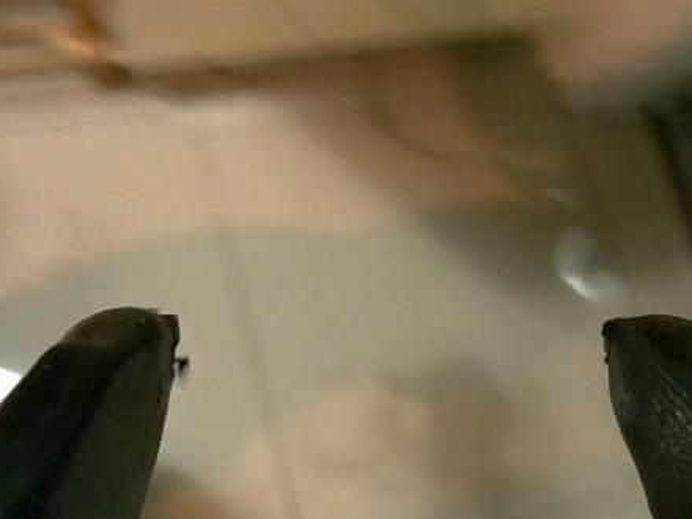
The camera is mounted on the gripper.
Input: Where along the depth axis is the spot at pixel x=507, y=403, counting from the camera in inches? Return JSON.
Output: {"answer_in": 32.4}
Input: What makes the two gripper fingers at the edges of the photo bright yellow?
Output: The gripper fingers aren't bright yellow; they are dark, nearly black.
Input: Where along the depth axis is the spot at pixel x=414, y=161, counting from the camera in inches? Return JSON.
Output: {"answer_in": 32.9}
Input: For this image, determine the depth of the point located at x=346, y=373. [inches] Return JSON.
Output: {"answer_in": 30.8}
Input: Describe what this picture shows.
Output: It is a blurry close-up from a gripper camera, with two dark fingertips at the lower left and right in front of a pale beige and greyish surface with soft shadows and a small bright glint.
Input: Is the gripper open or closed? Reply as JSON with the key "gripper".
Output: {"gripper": "open"}
